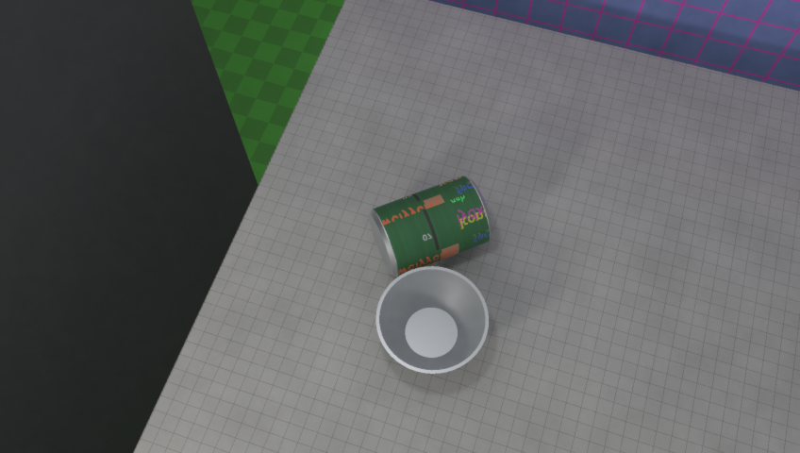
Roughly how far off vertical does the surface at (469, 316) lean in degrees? 31
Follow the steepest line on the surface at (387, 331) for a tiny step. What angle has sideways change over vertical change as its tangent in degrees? 29
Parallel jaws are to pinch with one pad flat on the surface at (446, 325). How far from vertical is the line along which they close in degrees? 0
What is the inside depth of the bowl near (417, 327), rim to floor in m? 0.04
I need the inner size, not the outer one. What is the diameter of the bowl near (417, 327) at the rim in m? 0.10
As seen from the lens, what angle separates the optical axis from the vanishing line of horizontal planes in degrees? 64
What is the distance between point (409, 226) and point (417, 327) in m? 0.11
